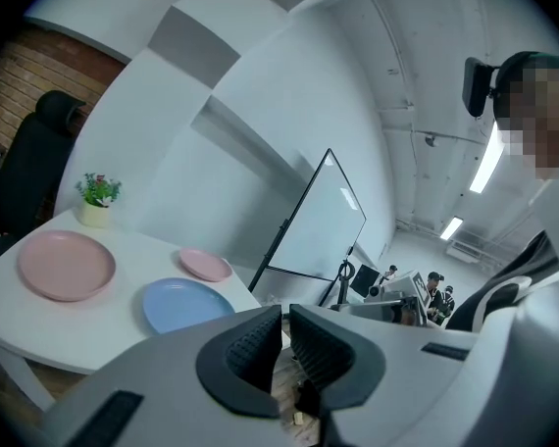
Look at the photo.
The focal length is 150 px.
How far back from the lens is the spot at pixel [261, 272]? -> 89.0 centimeters
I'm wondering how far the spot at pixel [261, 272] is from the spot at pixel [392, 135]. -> 267.6 centimeters
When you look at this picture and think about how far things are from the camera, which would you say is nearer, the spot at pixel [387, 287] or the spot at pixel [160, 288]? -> The spot at pixel [387, 287]
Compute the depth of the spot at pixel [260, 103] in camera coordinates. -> 73.1 centimeters
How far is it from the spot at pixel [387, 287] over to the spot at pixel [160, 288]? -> 53.3 centimeters
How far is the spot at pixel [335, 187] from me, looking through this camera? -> 113.2 centimeters
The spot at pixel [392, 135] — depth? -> 178.3 centimeters
